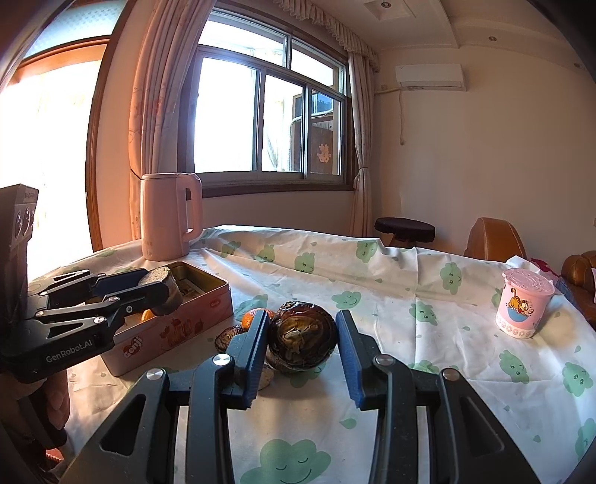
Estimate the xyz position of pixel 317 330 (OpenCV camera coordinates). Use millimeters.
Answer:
(8, 35, 105)

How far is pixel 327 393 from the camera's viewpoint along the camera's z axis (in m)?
0.183

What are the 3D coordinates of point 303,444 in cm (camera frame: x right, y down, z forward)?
(0.2, 14.4, 13.1)

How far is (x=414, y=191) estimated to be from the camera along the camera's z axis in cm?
220.3

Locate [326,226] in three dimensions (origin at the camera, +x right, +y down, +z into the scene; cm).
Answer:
(24.7, -28.7, 216.3)

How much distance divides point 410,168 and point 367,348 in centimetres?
258.4

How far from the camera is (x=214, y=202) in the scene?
1.314 meters

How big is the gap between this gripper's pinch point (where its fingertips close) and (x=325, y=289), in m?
0.264

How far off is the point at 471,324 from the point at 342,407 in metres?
0.245

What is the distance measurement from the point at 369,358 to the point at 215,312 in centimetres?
24.5

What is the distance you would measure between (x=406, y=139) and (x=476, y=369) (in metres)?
2.571

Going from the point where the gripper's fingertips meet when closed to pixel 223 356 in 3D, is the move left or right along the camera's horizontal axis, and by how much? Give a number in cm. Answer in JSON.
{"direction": "left", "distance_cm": 3.0}

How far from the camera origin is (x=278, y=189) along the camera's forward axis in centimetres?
165.9

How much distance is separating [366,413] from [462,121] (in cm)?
262.9

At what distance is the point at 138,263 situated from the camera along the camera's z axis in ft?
1.530

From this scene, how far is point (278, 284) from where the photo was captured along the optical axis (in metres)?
0.399

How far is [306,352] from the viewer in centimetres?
10.1

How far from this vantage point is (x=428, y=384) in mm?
65

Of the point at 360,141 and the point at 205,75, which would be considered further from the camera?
the point at 360,141

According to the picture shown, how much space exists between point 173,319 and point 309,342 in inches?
7.73

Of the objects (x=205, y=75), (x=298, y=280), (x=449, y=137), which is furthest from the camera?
(x=449, y=137)

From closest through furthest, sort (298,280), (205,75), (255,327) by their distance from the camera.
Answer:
1. (255,327)
2. (298,280)
3. (205,75)

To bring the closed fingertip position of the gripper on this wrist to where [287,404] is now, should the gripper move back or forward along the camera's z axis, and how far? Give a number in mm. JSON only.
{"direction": "forward", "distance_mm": 42}

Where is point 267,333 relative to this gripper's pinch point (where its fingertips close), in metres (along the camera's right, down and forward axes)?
(-0.018, 0.002, -0.018)

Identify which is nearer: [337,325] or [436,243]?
[337,325]

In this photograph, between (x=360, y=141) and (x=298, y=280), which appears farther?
(x=360, y=141)

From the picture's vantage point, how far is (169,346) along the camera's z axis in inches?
8.70
